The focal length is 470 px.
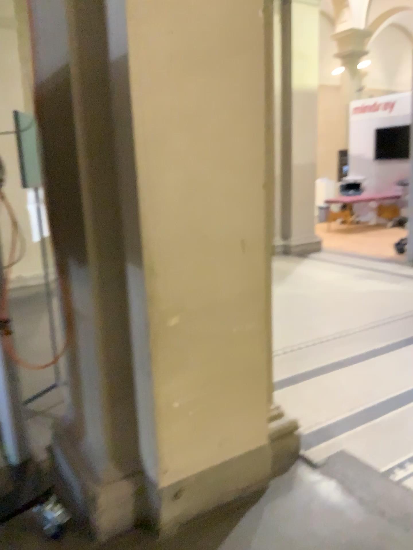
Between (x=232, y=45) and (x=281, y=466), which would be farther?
(x=281, y=466)

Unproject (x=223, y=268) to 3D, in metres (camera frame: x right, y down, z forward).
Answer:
(0.07, 0.00, 1.90)

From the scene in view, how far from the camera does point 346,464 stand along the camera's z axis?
2.29 meters

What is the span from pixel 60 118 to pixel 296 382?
87.9 inches

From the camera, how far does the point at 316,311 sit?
4711 millimetres

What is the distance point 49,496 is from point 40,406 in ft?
1.64

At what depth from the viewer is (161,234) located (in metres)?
1.72

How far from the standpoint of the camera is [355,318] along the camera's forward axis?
448 centimetres

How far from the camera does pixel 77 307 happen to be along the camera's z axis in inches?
82.7

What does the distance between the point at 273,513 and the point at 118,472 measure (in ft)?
2.27

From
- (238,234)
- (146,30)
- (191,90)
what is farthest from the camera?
(238,234)

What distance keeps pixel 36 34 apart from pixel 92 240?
89cm

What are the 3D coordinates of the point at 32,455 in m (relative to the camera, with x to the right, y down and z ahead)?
(-0.78, 0.84, 2.10)

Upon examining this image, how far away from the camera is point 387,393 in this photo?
2961 mm

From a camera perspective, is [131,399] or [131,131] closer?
[131,131]

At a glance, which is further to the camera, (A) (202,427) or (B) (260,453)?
(B) (260,453)

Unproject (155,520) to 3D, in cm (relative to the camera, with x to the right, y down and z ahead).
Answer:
(-21, 104, 192)

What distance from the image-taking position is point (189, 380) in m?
1.89

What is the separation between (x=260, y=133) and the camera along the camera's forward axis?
6.11ft

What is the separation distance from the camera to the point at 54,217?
7.01 feet

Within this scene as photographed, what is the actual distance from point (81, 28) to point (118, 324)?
111cm

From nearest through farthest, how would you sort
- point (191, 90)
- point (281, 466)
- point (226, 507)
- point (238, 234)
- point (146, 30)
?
1. point (146, 30)
2. point (191, 90)
3. point (238, 234)
4. point (226, 507)
5. point (281, 466)

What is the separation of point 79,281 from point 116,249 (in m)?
0.32
